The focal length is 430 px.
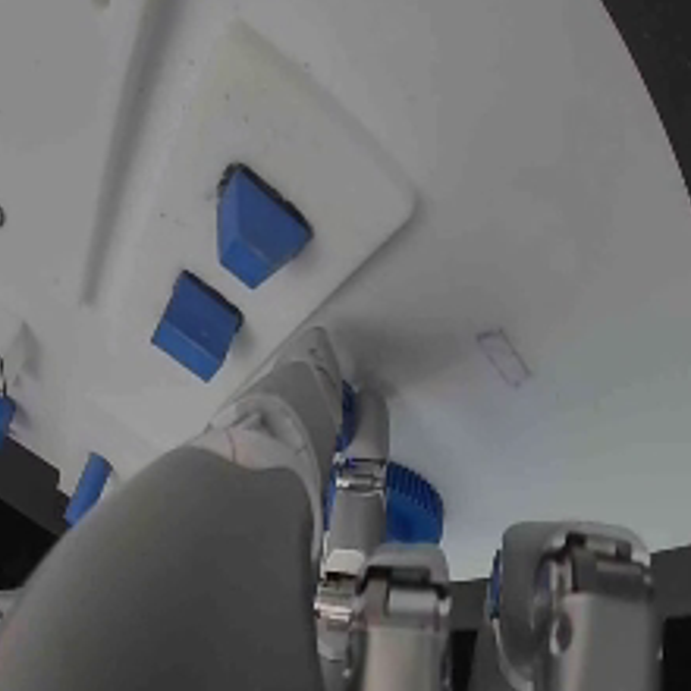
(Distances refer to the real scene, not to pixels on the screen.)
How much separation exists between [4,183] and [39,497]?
440 mm

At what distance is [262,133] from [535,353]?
0.285 feet

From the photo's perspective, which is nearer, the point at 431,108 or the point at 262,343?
the point at 431,108

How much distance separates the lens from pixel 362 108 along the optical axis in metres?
0.094

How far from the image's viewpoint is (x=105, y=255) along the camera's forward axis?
133mm

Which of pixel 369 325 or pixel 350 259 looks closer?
pixel 350 259

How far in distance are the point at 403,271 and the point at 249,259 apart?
0.147 feet

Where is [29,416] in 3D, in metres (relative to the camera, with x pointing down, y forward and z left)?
(0.028, 0.233, 0.213)

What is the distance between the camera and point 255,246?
0.092m

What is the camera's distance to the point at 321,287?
0.382 ft

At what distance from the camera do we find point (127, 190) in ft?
0.379

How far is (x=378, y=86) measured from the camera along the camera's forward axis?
0.090m

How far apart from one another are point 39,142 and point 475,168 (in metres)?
0.111

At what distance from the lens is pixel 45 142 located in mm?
97

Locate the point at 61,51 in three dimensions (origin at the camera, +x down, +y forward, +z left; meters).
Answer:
(-0.062, 0.081, 0.060)

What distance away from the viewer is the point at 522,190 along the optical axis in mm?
97

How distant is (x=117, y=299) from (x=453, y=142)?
122mm

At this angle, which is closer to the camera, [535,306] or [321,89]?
[321,89]

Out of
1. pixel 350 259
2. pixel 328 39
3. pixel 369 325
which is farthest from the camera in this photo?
pixel 369 325

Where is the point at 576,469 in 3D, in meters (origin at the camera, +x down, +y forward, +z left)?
(0.030, 0.147, -0.086)

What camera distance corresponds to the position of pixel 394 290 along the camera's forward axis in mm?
123

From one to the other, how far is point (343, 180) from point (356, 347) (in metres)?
0.051

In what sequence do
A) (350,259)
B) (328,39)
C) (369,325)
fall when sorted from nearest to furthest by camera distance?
1. (328,39)
2. (350,259)
3. (369,325)
